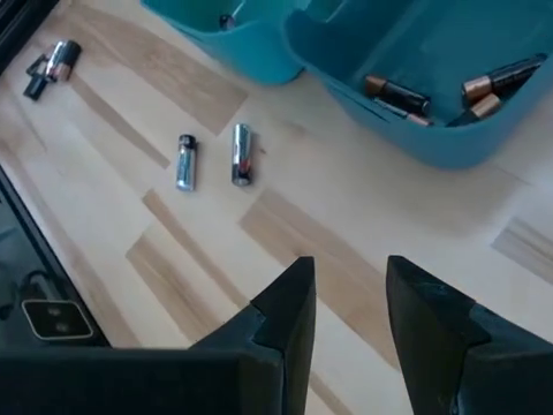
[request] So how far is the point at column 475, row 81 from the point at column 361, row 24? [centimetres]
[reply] Approximately 8.8 cm.
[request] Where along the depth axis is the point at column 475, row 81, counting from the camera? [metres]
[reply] About 0.224 m.
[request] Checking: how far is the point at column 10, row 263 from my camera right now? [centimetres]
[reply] The depth is 185.0 cm.
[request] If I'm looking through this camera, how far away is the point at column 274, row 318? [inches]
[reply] Estimated at 2.7 in.
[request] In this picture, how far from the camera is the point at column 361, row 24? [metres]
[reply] About 0.259 m.
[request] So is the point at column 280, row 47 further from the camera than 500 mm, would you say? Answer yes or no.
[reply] No.
